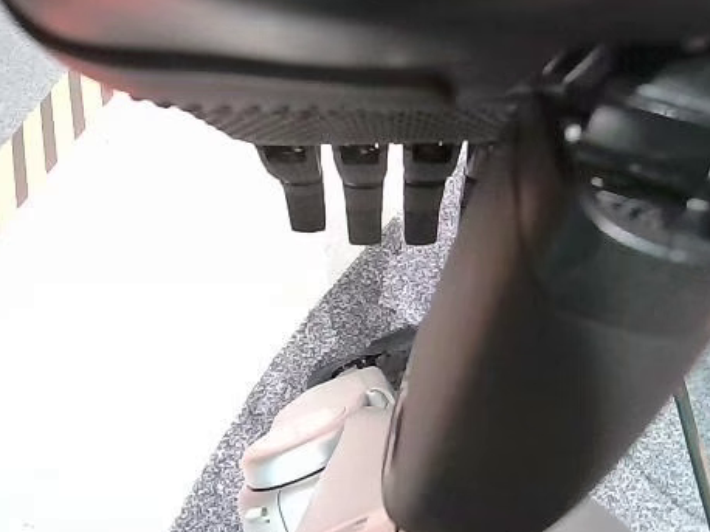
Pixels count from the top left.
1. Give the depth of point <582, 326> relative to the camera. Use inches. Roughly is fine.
I'd estimate 2 inches.
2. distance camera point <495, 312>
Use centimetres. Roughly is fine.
Depth: 6 centimetres.
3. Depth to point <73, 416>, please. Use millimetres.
Around 598 millimetres.
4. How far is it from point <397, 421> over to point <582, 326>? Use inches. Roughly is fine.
I'd say 2 inches.
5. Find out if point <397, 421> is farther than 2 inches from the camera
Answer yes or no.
yes
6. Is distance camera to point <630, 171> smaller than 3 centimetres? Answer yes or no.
no
